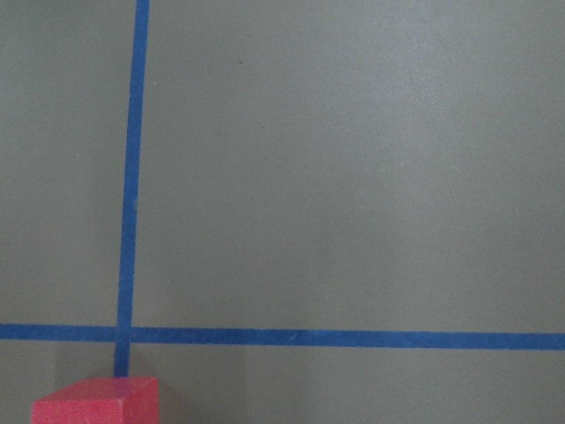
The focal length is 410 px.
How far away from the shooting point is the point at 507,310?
9.90 inches

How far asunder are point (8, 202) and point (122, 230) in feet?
0.281

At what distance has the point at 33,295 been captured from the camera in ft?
0.893

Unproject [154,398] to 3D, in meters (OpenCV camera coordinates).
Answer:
(-0.079, 0.116, 0.251)

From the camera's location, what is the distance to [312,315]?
0.848 ft

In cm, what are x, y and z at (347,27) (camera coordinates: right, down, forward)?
(4.6, -12.9, 28.7)

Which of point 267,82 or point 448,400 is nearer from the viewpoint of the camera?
point 448,400

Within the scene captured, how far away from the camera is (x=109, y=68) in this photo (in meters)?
0.294

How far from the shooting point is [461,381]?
247 mm

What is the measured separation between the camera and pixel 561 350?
0.246 metres

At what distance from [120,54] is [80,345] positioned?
8.04 inches

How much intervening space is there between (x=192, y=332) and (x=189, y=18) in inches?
8.69

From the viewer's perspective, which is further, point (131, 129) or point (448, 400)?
point (131, 129)

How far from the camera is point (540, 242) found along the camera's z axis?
25.6 cm

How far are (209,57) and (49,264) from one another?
0.180m

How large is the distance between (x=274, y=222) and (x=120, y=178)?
111 mm

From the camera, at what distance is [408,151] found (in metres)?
0.271

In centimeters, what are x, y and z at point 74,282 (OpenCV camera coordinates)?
(-13.9, 4.8, 27.2)

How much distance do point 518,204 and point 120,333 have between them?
27.0 cm

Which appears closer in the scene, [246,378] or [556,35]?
[246,378]

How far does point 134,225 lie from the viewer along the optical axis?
275 mm
